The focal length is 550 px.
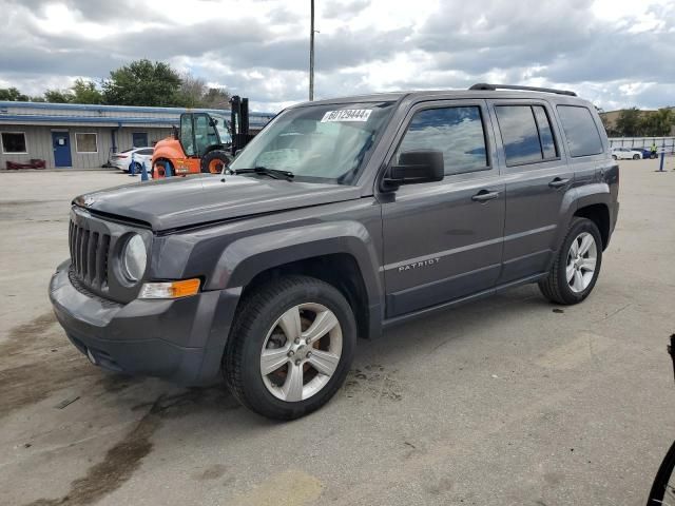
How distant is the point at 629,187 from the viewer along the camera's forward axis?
18344 millimetres

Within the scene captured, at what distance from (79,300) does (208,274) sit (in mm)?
850

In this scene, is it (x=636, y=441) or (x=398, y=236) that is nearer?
(x=636, y=441)

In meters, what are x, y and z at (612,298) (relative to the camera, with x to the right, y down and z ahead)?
(2.73, 0.46, 5.47)

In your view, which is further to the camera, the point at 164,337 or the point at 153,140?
the point at 153,140

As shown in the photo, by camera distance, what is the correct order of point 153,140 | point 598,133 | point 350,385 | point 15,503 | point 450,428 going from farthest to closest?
point 153,140 → point 598,133 → point 350,385 → point 450,428 → point 15,503

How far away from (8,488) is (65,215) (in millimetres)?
10070

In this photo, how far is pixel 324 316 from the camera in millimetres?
3197

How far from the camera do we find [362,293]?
3.41 metres

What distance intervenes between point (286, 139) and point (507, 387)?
2365 mm

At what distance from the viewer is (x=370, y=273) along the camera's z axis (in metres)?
3.36

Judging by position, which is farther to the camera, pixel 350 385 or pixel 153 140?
pixel 153 140

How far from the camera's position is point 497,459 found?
279cm

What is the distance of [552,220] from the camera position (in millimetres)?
4672

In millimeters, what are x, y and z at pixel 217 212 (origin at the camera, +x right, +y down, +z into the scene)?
(-620, -210, 2852)

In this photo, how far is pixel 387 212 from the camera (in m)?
3.45

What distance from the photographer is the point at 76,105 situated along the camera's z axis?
3384cm

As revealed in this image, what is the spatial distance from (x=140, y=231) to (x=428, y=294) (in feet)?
6.36

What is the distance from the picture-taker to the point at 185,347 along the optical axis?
2744mm

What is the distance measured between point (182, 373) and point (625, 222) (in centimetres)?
975

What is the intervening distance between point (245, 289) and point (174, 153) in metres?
14.8

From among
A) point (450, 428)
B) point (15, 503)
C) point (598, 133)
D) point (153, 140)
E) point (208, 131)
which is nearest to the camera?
point (15, 503)

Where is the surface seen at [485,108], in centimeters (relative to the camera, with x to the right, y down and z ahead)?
(113, -110, 419)
